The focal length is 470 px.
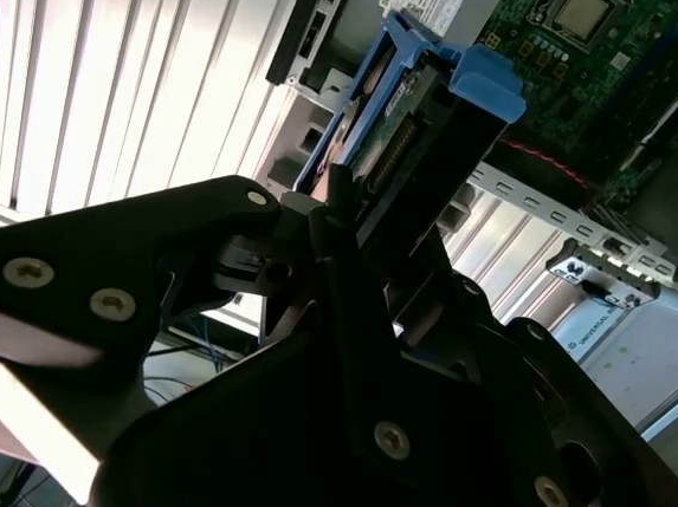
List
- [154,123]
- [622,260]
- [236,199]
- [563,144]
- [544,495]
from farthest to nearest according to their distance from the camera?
[154,123] > [563,144] > [622,260] > [236,199] > [544,495]

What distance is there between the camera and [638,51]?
391mm

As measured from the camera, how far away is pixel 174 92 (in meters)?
0.455

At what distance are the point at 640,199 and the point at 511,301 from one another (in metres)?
0.177

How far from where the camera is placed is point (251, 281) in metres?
0.109

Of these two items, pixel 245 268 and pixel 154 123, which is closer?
pixel 245 268

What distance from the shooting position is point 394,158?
0.422ft

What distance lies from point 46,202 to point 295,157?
29.7 cm

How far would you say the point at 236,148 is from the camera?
48.2cm

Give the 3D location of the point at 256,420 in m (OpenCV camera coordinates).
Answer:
(-0.012, 0.024, 0.067)

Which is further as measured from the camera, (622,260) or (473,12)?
(622,260)

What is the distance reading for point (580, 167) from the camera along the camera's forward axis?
421 mm

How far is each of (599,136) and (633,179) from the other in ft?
0.250

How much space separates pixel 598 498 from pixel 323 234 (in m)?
0.077

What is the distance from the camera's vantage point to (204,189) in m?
0.105

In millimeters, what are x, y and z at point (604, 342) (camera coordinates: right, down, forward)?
(307, 103, 537)

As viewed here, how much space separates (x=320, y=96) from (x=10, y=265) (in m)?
0.235

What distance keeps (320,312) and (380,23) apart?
231mm

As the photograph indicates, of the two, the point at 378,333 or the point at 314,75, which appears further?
the point at 314,75

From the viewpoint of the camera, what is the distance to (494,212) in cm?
49.7

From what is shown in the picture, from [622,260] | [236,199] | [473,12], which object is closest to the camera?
[236,199]

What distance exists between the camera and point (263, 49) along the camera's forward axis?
0.429m

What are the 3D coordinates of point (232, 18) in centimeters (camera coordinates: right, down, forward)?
(-9.6, -21.3, 41.8)
